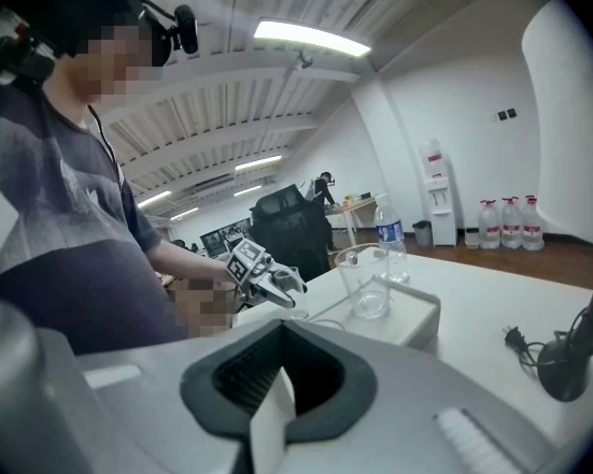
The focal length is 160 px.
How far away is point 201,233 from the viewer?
4.397m

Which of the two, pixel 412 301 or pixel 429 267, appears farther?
pixel 429 267

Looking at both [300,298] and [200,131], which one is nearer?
[300,298]

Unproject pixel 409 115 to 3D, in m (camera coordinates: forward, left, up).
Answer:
(1.673, -1.544, 1.643)

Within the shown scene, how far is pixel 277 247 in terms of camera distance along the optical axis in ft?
3.425

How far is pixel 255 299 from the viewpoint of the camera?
15.16 inches

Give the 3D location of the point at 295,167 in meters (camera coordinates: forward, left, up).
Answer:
(4.644, 0.018, 2.089)

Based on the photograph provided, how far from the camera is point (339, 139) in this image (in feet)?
9.676

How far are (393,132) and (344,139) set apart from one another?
3.634 feet

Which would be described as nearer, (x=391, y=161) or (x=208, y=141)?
(x=391, y=161)

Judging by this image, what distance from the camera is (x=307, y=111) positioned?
3.043 meters

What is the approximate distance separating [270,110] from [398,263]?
3.425m

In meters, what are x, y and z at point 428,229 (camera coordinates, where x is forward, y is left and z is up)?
(1.833, -1.746, 0.110)

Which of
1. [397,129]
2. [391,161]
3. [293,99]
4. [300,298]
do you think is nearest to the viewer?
[300,298]

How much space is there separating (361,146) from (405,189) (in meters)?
1.132

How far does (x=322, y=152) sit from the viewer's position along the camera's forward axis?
3.508 metres

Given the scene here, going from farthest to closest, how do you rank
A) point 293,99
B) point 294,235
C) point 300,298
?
point 293,99 > point 294,235 > point 300,298

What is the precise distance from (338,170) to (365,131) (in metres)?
1.035

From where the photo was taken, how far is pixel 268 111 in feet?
8.664

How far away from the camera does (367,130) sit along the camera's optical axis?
7.302ft

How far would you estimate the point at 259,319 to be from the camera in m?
0.426

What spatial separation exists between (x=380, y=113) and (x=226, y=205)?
4.293 m

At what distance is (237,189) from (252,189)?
17.83 inches
